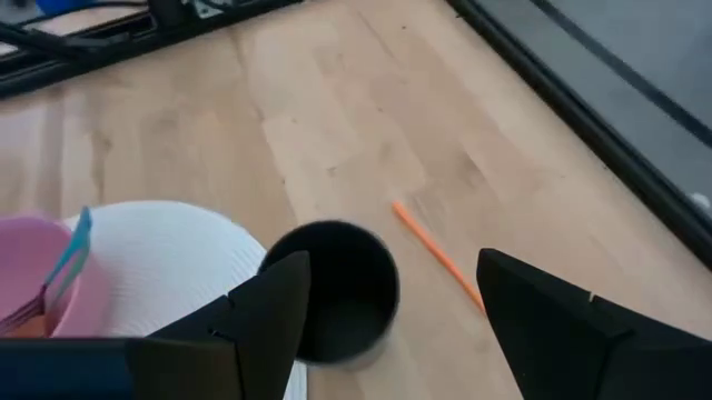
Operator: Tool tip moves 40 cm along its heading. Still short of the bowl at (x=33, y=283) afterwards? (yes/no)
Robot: No
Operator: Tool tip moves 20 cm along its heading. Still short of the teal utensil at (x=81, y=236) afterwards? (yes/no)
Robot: No
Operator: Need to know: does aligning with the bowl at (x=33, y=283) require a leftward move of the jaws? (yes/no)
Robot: Yes
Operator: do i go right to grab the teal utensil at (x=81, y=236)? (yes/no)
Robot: No
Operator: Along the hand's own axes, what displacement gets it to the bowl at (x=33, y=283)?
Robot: 30.3 cm to the left, 12.7 cm down, 17.9 cm forward
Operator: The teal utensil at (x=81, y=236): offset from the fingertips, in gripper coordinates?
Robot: 21.3 cm to the left, 6.0 cm down, 13.9 cm forward
